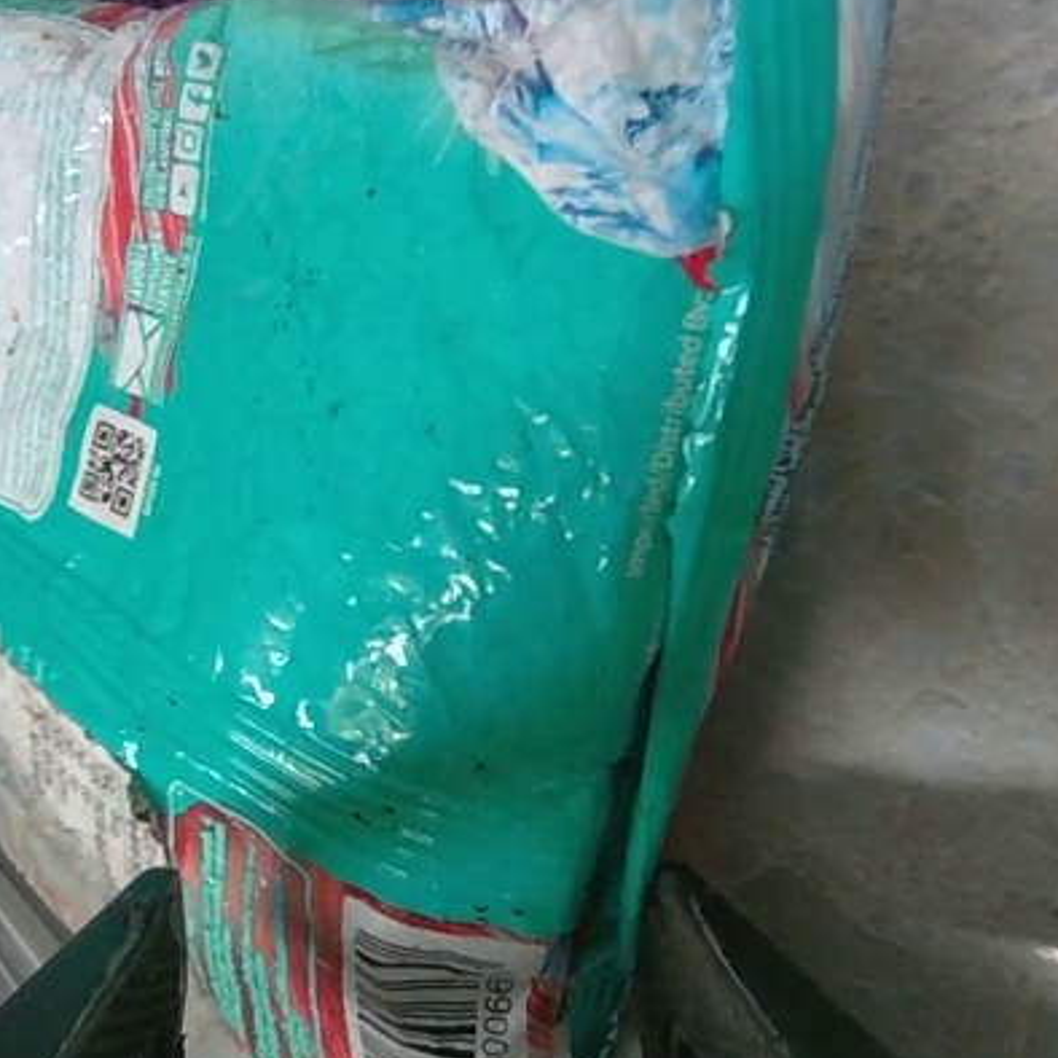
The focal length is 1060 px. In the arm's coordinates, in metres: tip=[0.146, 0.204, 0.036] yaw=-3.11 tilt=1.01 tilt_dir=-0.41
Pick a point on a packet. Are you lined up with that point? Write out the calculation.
Packet: at (331, 369)
Going straight down, the gripper lands at: (414, 922)
Offset right in the image ~ 0.001 m
Offset up in the image ~ 0.049 m
Image right, in the arm's axes = (cos(yaw), sin(yaw)) = (cos(-3.11), sin(-3.11)) = (-1.000, -0.032)
Image up, in the arm's axes = (-sin(yaw), cos(yaw)) = (0.032, -1.000)
Move = offset right * image right + offset up * image up = 0.001 * (-1.000, -0.032) + 0.049 * (0.032, -1.000) = (0.001, -0.049) m
Goal = tip + move = (0.146, 0.204) + (0.001, -0.049) = (0.147, 0.155) m
Length of the move = sqrt(0.001**2 + (-0.049)**2) = 0.049 m
Lined up (within 0.02 m)? 0.049 >= 0.02, so no
